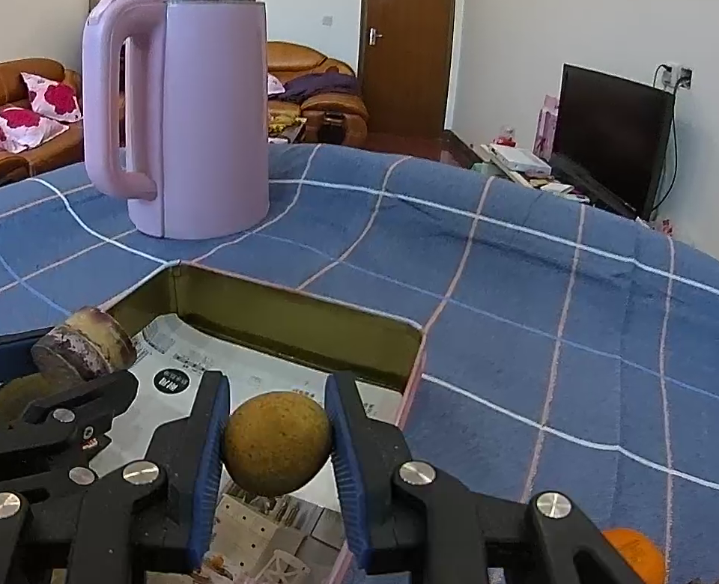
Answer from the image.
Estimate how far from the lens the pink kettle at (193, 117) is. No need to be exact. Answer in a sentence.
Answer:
The estimated depth of the pink kettle at (193, 117) from the camera is 321 mm.
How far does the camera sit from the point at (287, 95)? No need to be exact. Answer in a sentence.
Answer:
The point at (287, 95) has a depth from the camera of 3133 mm.
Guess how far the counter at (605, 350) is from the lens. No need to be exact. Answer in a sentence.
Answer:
The counter at (605, 350) has a depth from the camera of 293 mm.
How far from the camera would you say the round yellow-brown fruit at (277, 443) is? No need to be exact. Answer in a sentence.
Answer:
The distance between the camera and the round yellow-brown fruit at (277, 443) comes out to 96 mm.
